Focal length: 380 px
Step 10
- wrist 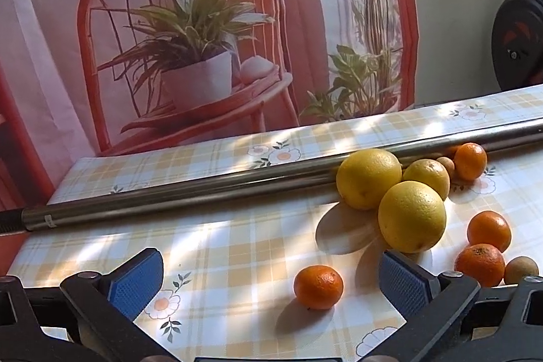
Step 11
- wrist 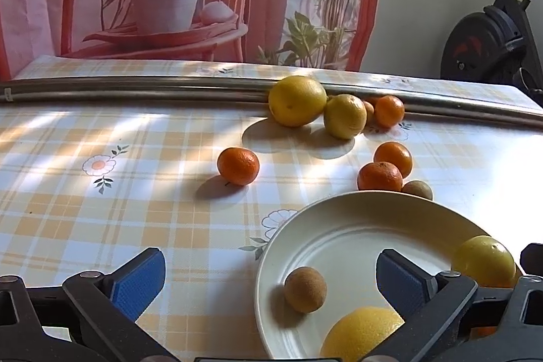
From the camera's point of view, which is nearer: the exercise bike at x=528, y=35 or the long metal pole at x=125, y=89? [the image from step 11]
The long metal pole is nearer the lens.
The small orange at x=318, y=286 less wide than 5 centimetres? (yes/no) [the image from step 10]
yes
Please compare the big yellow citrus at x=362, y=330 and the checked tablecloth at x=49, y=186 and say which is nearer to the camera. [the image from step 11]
The closer one is the big yellow citrus.
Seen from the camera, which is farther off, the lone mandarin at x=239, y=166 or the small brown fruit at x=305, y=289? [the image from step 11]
Probably the lone mandarin.
